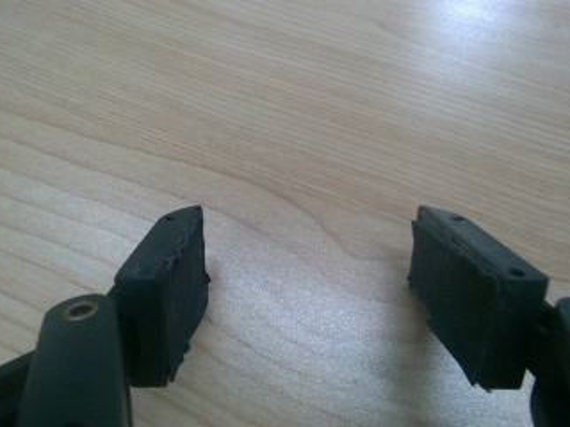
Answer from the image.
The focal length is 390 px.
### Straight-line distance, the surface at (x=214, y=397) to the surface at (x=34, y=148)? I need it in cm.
10.4

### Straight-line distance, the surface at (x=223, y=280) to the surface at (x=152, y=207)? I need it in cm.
3.4

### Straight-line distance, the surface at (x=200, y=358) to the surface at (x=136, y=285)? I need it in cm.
4.3

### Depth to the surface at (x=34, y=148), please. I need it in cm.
13.1

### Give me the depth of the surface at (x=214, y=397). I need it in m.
0.094

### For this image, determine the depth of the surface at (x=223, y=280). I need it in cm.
10.9

